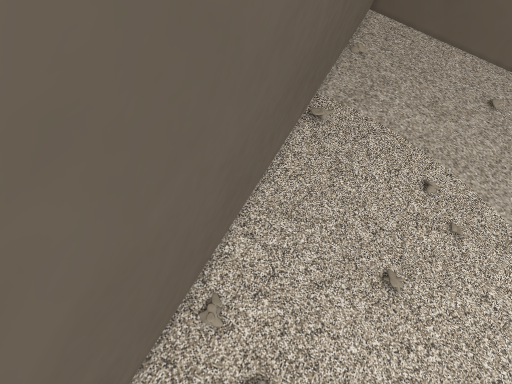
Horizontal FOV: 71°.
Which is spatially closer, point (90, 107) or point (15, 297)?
point (90, 107)

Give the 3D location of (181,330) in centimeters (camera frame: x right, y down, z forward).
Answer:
(-26.3, 48.9, 126.3)

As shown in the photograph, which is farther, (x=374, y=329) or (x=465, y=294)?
(x=465, y=294)

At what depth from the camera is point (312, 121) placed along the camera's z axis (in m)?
2.050

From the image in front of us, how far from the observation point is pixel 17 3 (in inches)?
8.23

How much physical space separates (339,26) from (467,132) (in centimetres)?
121.0

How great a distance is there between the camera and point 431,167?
2.031 metres

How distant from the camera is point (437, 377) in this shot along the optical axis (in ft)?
4.432

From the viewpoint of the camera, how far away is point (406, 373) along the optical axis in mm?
1336

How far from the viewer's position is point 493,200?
1.977 m

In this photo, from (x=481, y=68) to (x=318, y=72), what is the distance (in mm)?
1831

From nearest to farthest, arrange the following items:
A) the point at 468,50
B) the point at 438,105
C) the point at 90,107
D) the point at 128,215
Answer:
the point at 90,107 < the point at 128,215 < the point at 438,105 < the point at 468,50

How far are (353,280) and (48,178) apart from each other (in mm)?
1399

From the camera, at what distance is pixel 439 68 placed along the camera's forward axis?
2.694 metres

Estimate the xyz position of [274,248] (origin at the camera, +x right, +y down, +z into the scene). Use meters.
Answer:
(0.079, 0.241, 1.526)

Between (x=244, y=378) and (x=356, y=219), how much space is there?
2.865 feet

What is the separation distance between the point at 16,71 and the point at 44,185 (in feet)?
0.360

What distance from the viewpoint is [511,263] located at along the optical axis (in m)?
1.745

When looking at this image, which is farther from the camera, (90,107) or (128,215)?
(128,215)

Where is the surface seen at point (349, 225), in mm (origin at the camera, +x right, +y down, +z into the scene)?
(438, 157, 1677)

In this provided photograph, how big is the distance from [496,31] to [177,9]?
10.633 ft

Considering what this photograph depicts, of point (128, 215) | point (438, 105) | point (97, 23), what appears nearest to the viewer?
point (97, 23)

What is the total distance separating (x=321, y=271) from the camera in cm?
150.9
